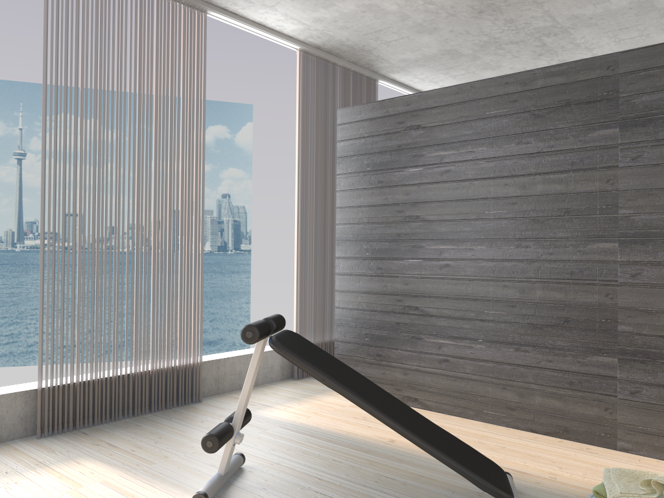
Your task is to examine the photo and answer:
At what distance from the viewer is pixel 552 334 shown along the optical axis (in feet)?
10.8

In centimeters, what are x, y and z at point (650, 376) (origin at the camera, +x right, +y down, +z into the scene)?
(165, 66, 298)

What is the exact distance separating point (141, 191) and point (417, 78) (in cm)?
313

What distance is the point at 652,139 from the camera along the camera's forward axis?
299 centimetres

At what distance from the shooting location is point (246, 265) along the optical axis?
110ft

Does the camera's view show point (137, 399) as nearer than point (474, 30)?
Yes

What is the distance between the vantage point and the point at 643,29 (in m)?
4.36

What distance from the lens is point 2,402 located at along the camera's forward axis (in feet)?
10.2

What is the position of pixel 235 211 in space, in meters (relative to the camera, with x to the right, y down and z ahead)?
(-5.59, -2.16, 33.37)

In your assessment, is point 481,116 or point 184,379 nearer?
point 481,116

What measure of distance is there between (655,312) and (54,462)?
3.11 meters

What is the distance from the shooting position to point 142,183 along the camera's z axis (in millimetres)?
3642

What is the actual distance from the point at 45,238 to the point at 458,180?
3069 cm

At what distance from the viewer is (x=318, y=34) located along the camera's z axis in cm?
453

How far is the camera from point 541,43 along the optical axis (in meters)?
4.66

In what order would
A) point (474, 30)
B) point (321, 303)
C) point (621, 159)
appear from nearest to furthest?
point (621, 159), point (474, 30), point (321, 303)

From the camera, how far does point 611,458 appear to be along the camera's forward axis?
296 cm

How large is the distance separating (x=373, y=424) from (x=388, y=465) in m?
0.69

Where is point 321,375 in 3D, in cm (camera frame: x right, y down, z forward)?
(-4, 51, 230)

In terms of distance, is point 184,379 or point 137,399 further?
point 184,379

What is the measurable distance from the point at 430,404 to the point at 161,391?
1.79m

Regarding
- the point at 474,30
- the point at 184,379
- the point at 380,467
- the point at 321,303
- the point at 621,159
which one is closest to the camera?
the point at 380,467

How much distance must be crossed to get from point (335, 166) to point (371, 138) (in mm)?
965
